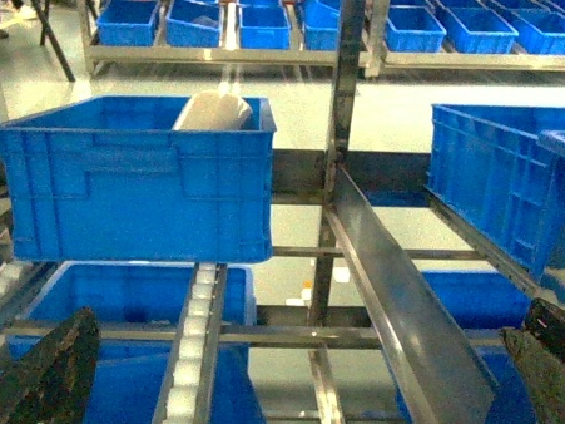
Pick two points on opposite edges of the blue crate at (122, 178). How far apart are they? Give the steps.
Actual size ≈ 30.2 cm
Edge pixels: (6, 177), (271, 180)
Size in pixels = √((271 - 6)² + (180 - 177)²) = 265 px
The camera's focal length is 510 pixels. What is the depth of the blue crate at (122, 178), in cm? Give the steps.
Depth = focal length · actual size / size in pixels = 510 · 30.2 / 265 = 58.1 cm
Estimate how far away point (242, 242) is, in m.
0.600
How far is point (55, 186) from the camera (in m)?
0.579
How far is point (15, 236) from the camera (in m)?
0.600
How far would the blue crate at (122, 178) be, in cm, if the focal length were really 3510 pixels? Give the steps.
Depth = focal length · actual size / size in pixels = 3510 · 30.2 / 265 = 400.0 cm
